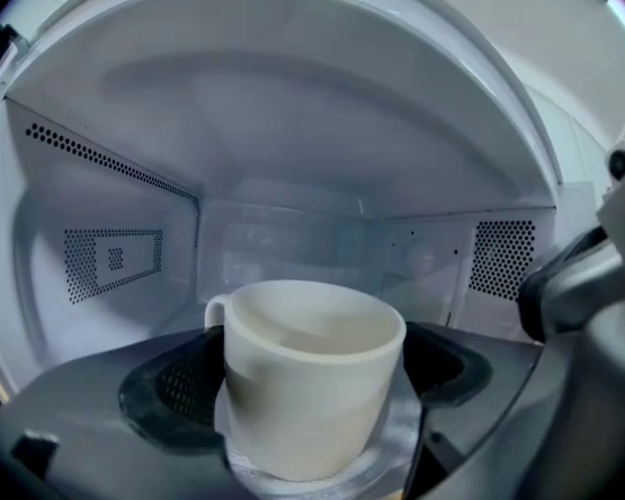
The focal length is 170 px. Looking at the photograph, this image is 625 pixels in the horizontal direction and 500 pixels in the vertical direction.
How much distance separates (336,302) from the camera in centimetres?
10.9

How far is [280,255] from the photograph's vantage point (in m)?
0.28

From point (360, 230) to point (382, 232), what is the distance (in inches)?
2.09

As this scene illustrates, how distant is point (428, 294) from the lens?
159 millimetres

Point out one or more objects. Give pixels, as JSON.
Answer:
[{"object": "cream cup", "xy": [310, 346]}, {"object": "round glass plate", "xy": [396, 447]}]

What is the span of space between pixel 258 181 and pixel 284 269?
15.0 centimetres

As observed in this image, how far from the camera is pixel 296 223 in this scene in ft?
0.93

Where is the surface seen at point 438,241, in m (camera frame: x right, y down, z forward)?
(0.132, -0.008, 0.153)

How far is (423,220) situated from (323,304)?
0.16 meters

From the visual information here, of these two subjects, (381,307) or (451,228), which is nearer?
(381,307)

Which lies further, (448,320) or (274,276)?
(274,276)

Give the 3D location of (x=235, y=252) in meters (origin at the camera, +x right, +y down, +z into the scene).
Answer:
(-0.128, 0.005, 0.271)

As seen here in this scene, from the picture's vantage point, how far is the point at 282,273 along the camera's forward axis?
0.950 feet

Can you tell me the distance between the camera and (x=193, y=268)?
24.6 cm

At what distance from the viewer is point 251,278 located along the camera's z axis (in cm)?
28.1

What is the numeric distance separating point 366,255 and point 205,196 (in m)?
0.29

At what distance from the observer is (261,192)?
0.26 m

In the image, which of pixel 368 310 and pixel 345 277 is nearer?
pixel 368 310
